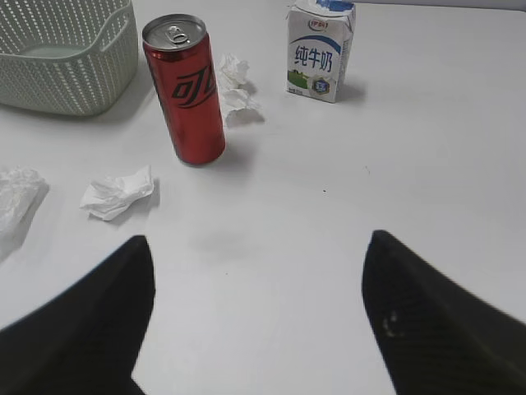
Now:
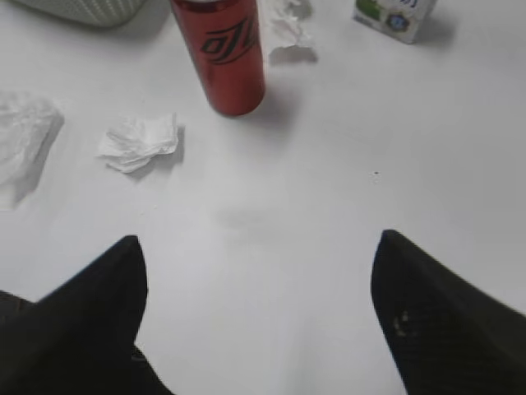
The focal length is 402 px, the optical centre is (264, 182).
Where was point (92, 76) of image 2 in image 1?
[75, 153]
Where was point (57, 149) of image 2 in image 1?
[42, 211]
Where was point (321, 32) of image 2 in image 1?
[265, 103]
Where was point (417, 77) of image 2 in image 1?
[344, 123]
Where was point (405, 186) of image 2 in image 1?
[352, 197]
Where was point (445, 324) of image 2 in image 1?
on the gripper
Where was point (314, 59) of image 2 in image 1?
[262, 120]
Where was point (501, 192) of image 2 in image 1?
[429, 191]
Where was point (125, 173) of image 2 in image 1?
[106, 220]
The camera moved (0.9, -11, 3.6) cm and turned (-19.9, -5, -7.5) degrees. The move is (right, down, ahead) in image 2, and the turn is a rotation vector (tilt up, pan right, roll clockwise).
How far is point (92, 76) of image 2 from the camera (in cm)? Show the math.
In image 1: (75, 153)
Lens distortion: small
Corrected for the turn = (75, 153) rotated by (19.9, 5, 7.5) degrees = (115, -18)
Shift in y = -18 - 76 = -94 px
Pixels from centre = -18 - 182 = -200 px
Depth = (focal length × move down - pixels from centre × move ahead) / shift = (402 × (-11) - (-200) × 3.6) / (-94) = (-4422 - (-720)) / (-94) = -3702 / (-94) = 39.4 cm
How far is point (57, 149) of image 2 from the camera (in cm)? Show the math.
In image 1: (42, 211)
Lens distortion: small
Corrected for the turn = (42, 211) rotated by (19.9, 5, 7.5) degrees = (84, 43)
Shift in y = 43 - 149 = -106 px
Pixels from centre = 43 - 182 = -139 px
Depth = (focal length × move down - pixels from centre × move ahead) / shift = (402 × (-11) - (-139) × 3.6) / (-106) = (-4422 - (-500.4)) / (-106) = -3921.6 / (-106) = 37.0 cm
